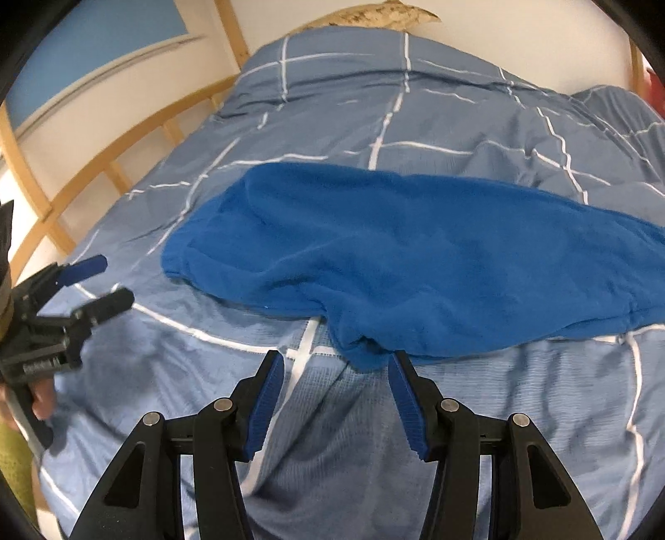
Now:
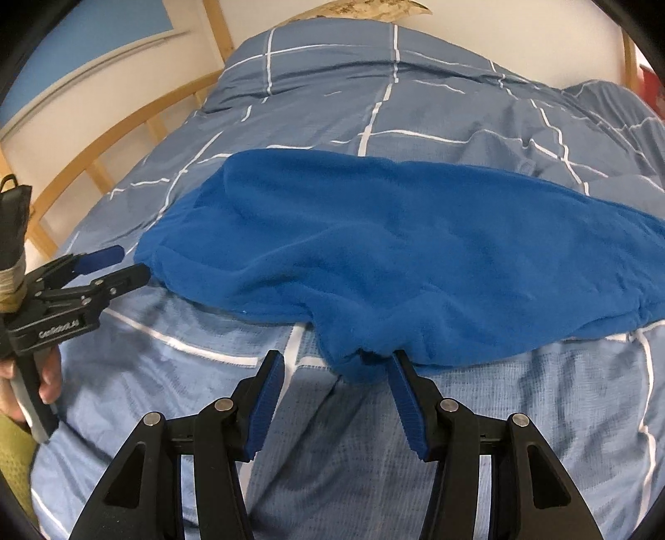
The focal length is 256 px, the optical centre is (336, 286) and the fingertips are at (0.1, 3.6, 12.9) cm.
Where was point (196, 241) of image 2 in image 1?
[220, 244]
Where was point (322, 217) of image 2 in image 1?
[334, 225]
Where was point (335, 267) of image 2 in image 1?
[344, 270]
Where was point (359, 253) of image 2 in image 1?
[366, 259]
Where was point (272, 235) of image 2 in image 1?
[289, 241]
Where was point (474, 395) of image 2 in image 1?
[462, 384]
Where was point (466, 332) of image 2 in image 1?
[457, 329]
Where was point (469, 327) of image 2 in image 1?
[460, 324]
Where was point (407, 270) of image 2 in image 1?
[407, 274]
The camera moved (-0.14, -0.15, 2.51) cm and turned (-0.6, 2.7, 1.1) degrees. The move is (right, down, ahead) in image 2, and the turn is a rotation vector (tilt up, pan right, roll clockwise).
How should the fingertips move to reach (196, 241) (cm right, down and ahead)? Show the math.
Match in image 1: (220, 244)
Lens distortion: too large to triangulate
Estimated depth ≈ 17.9 cm
Right of the camera ≈ -11.0 cm
Down from the camera ≈ -3.5 cm
Offset = (right, down, depth) - fingertips = (-11.0, -3.5, 17.9) - (0.1, 3.6, 12.9) = (-11.1, -7.1, 5.0) cm
Is that point where the fingertips would close? no
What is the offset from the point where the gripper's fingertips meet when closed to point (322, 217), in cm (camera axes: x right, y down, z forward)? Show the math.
Match in image 1: (334, 225)
Lens distortion: small
Without the rotation = (334, 225) rotated by (0.6, -2.7, -1.1) degrees = (321, 222)
Disparity in y = 222 - 217 = 5 px, too small to triangulate
Estimated depth ≈ 17.8 cm
Right of the camera = (x - centre x) · depth / focal length = (322 - 336) · 17.8 / 256 = -1.0 cm
Down from the camera = (y - centre y) · depth / focal length = (217 - 286) · 17.8 / 256 = -4.8 cm
Offset = (right, down, depth) - fingertips = (-1.0, -4.8, 17.8) - (0.1, 3.6, 12.9) = (-1.1, -8.4, 4.9) cm
Is that point where the fingertips would close? no
